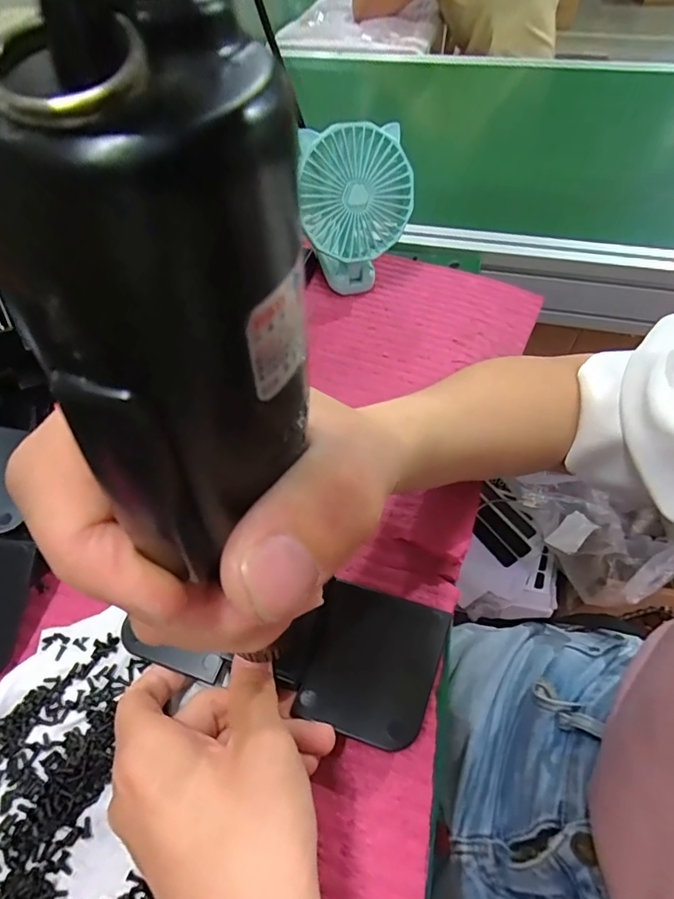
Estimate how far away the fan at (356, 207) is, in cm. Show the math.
Endpoints: (353, 121), (353, 295)
Physical size: about 14.9 cm
Apparent size = 295 - 121 = 174 px
Focal length: about 480 px
Distance from the camera = focal length * physical size / apparent size = 480 * 14.9 / 174 = 41.1 cm
